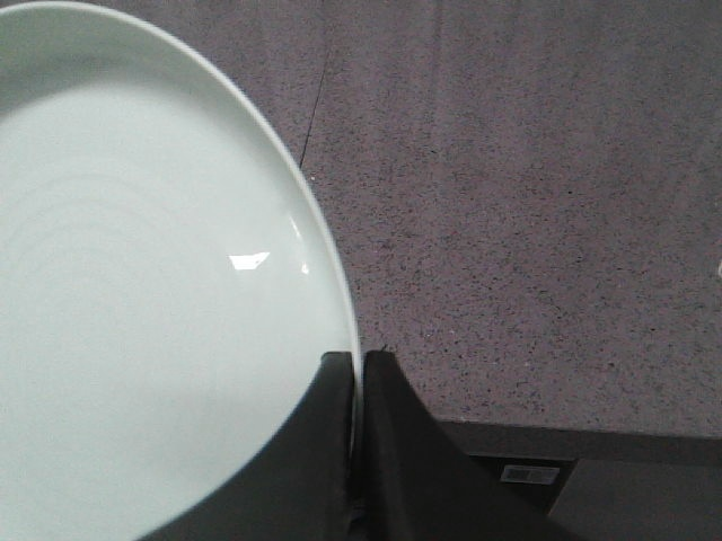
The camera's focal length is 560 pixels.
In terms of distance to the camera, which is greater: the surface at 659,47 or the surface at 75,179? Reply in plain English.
I think the surface at 659,47.

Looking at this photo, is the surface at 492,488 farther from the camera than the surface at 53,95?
no

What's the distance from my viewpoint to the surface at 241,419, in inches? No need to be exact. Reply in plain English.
The depth is 6 in.

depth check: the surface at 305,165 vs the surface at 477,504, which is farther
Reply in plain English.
Looks like the surface at 305,165.

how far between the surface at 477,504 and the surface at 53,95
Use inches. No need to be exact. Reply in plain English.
About 6 in.

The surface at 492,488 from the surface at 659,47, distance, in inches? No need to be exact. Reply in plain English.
Close to 28 in.

